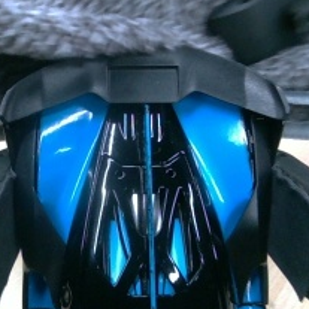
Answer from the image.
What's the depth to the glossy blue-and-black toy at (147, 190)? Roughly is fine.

78 millimeters

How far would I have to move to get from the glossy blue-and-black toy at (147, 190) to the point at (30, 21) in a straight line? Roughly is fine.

49 millimeters

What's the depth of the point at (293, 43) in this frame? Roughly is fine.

91 millimeters

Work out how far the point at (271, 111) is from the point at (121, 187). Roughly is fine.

39 millimeters

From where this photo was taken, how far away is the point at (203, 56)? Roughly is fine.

80 millimeters

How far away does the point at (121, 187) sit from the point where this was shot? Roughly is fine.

78 millimeters

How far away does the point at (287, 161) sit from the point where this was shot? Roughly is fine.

87 millimeters

